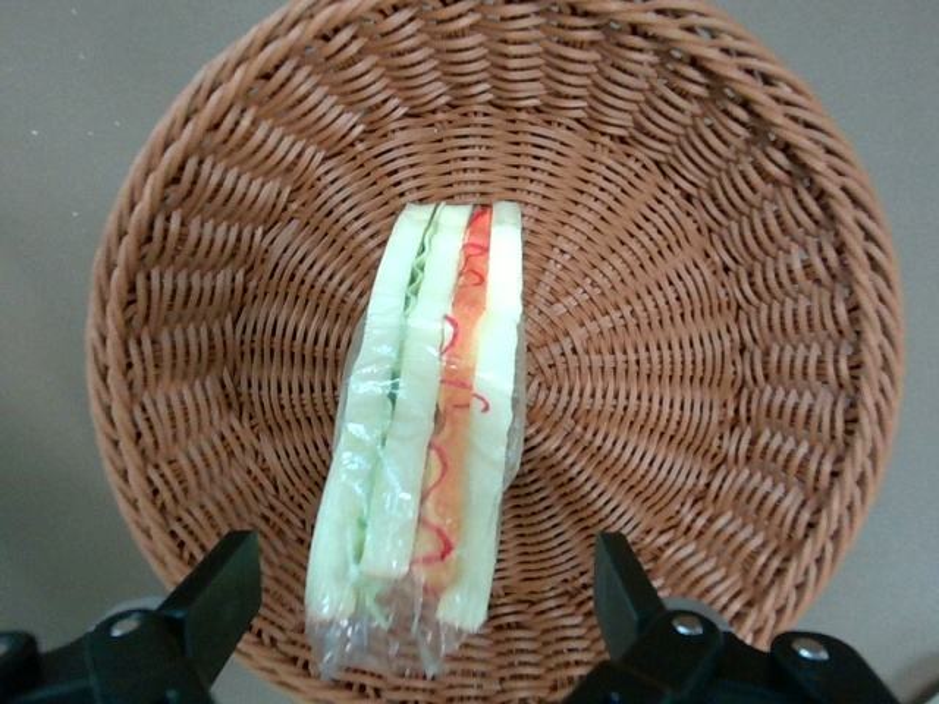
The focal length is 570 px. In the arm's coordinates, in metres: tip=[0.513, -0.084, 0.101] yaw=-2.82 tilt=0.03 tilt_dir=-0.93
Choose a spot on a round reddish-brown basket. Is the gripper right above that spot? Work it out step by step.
Round reddish-brown basket: at (712, 299)
Spot straight below the gripper: (431, 541)
Offset right in the picture: about 0.113 m
Offset up in the picture: about 0.066 m
Picture right, in the arm's axes = (cos(yaw), sin(yaw)) = (cos(-2.82), sin(-2.82)) = (-0.949, -0.316)
Picture up, in the arm's axes = (-sin(yaw), cos(yaw)) = (0.316, -0.949)
Move = offset right * picture right + offset up * picture up = 0.113 * (-0.949, -0.316) + 0.066 * (0.316, -0.949) = (-0.086, -0.098) m
Target = tip + move = (0.513, -0.084) + (-0.086, -0.098) = (0.427, -0.182) m
Distance to move = sqrt((-0.086)^2 + (-0.098)^2) = 0.130 m
Lined up (within 0.02 m)? 0.130 >= 0.02, so no
